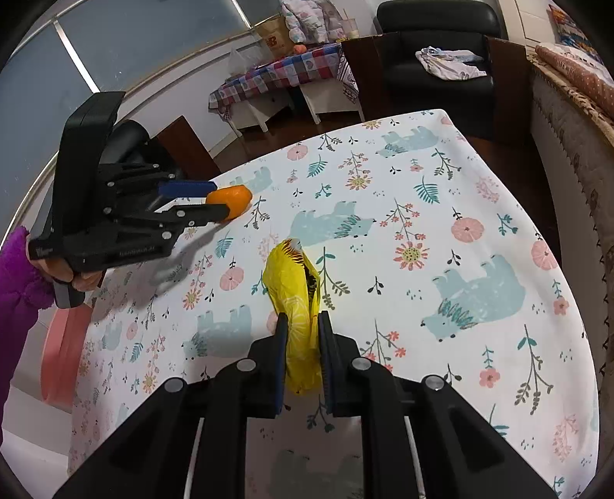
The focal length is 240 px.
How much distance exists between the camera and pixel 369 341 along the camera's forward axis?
0.369 feet

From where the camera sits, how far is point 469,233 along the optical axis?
0.406ft

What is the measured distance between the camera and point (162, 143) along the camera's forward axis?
89.9 centimetres

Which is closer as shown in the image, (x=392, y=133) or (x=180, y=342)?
(x=180, y=342)

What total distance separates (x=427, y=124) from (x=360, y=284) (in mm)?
190

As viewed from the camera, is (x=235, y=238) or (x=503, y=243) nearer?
(x=503, y=243)

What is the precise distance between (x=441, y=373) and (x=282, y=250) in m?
0.11

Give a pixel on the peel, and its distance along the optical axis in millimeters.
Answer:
[228, 199], 212 millimeters

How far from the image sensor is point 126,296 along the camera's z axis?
229 mm

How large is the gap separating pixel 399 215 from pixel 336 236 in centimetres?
4.7

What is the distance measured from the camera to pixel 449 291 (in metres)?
0.11

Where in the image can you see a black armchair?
[434,36]

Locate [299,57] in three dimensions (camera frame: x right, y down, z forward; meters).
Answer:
(-0.042, -1.114, 1.046)

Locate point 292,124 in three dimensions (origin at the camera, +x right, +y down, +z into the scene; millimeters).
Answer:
(-107, -967, 1664)

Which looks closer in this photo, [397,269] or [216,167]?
[397,269]

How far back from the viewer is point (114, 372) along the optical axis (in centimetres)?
16.2

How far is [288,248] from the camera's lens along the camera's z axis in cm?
14.3

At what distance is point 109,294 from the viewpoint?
251 mm

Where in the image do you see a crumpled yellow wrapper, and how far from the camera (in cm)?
(296,291), 12.1 cm

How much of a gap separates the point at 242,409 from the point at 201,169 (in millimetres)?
1270
